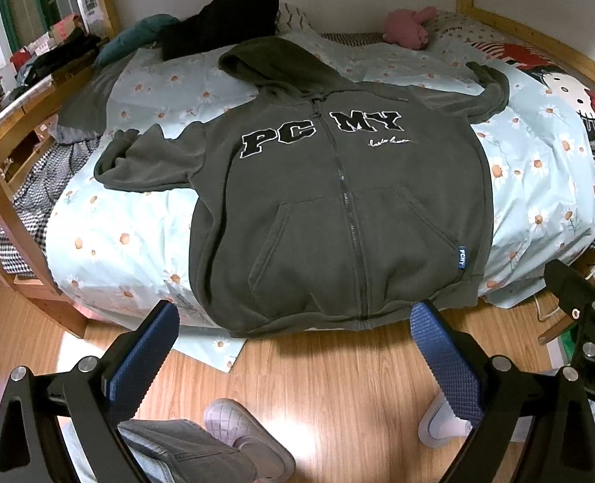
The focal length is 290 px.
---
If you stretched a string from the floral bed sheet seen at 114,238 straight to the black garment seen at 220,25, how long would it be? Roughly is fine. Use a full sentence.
The distance of the floral bed sheet seen at 114,238 from the black garment seen at 220,25 is about 0.86 metres.
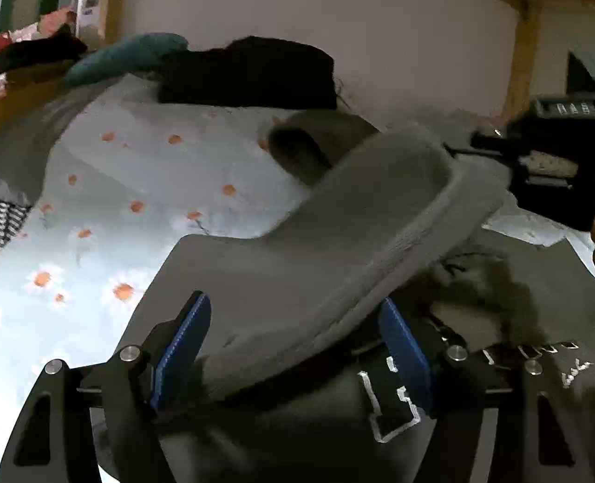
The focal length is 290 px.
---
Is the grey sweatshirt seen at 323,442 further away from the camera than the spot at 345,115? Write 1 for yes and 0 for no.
0
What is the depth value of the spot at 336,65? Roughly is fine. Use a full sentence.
From the lens, the spot at 336,65 is about 0.99 metres away.
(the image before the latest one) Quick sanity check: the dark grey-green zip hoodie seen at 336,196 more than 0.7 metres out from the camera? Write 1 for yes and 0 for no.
0
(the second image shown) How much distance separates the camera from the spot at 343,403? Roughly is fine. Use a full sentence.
The depth of the spot at 343,403 is 0.20 metres.
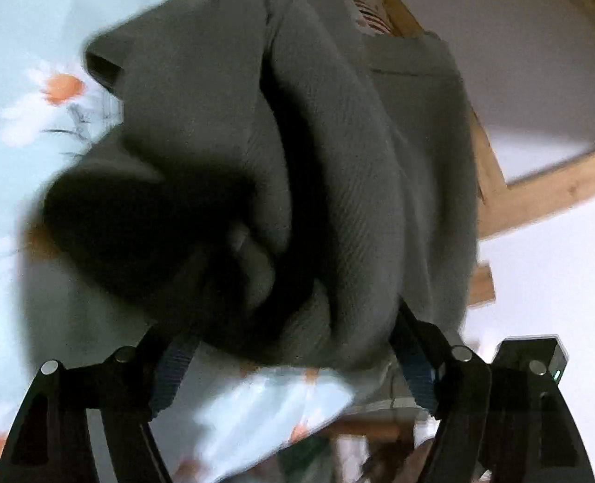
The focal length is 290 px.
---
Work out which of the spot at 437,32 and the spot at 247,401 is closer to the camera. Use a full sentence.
In the depth comparison of the spot at 437,32 and the spot at 247,401, the closer one is the spot at 247,401.
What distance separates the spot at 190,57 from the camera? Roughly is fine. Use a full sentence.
Relative to the camera, the spot at 190,57 sits at a depth of 0.07 metres.
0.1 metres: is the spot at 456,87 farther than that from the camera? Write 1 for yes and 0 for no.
1
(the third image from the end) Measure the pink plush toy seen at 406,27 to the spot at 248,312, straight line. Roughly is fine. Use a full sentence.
In the real scene, the pink plush toy seen at 406,27 and the spot at 248,312 are separated by 1.20 metres, point to point.
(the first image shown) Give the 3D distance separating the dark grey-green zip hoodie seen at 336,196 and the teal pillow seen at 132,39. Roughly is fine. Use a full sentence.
The 3D distance between the dark grey-green zip hoodie seen at 336,196 and the teal pillow seen at 132,39 comes to 1.15 metres.
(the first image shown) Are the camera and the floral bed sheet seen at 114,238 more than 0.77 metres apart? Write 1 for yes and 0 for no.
0
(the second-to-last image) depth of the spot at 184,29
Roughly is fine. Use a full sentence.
From where the picture was taken, the spot at 184,29 is about 0.85 metres away.
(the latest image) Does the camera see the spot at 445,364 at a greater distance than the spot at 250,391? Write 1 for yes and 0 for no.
0
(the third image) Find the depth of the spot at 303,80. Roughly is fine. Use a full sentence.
The estimated depth of the spot at 303,80 from the camera is 0.08 metres.
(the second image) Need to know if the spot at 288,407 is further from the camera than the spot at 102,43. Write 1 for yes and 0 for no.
0
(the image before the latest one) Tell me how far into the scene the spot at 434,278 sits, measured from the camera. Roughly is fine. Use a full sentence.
The distance between the camera and the spot at 434,278 comes out to 0.33 metres.
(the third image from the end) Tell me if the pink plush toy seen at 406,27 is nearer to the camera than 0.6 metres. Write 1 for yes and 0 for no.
0
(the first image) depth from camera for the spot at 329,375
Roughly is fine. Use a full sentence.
Measured from the camera, the spot at 329,375 is 0.71 metres away.
